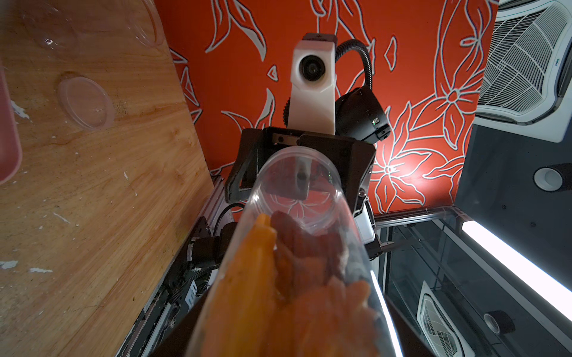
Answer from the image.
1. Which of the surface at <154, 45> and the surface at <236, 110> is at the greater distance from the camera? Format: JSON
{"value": "surface at <236, 110>"}
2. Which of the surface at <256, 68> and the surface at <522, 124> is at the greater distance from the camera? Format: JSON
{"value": "surface at <522, 124>"}
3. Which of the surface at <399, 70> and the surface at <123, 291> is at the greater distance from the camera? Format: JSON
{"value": "surface at <399, 70>"}
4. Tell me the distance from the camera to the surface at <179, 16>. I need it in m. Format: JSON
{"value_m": 0.557}
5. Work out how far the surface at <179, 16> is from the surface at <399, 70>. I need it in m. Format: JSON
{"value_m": 0.666}
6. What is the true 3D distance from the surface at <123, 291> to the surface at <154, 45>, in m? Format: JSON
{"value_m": 0.461}
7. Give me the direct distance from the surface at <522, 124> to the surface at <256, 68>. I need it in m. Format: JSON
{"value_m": 2.049}
